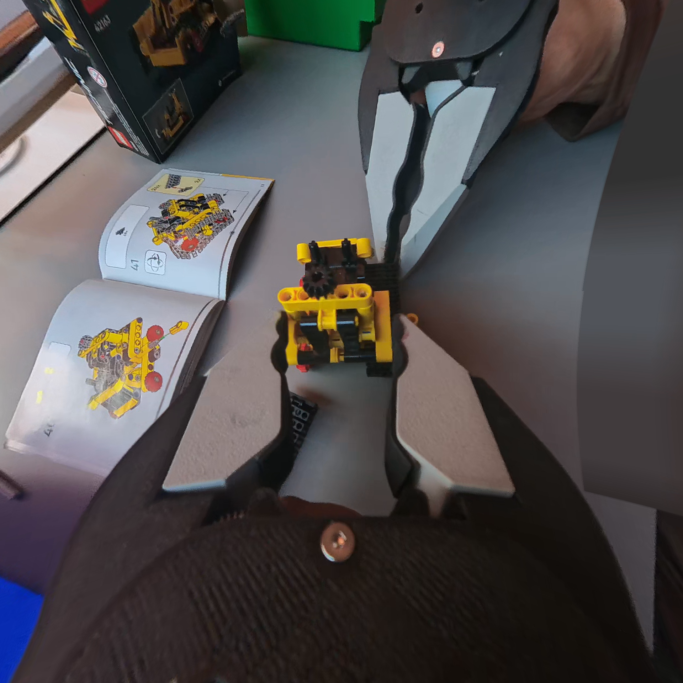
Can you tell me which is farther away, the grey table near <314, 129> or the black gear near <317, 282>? the grey table
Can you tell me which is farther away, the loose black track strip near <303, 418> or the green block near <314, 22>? the green block
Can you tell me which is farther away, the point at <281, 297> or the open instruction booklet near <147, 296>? the open instruction booklet near <147, 296>
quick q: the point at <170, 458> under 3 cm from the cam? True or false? false
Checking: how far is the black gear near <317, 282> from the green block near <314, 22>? 34.8 cm
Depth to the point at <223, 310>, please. 20.0 cm
